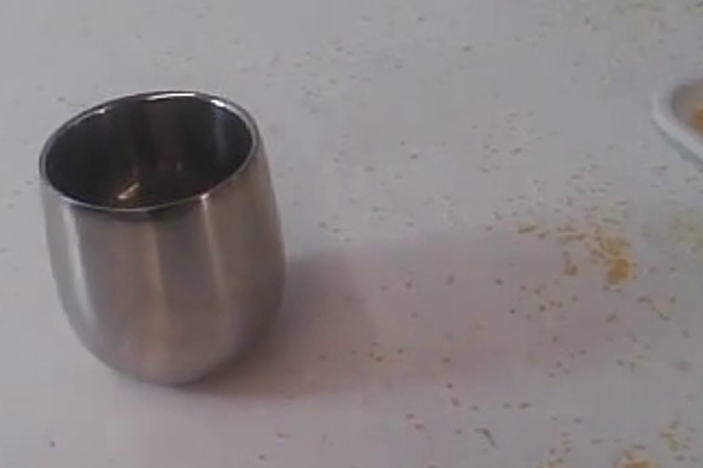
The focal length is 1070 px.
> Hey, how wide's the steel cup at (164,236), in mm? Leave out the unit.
72
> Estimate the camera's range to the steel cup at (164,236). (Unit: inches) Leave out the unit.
12.0
